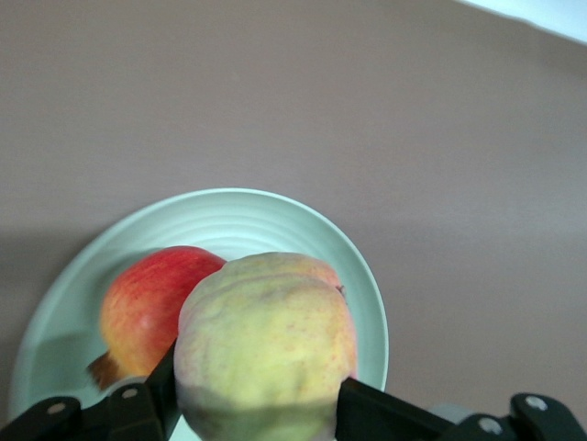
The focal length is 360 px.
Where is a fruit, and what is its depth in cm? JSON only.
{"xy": [266, 354], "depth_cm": 11.1}
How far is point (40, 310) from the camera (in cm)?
20.3
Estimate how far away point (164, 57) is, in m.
0.24
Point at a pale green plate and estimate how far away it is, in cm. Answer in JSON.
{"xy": [235, 222], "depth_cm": 24.5}
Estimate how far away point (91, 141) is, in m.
0.22
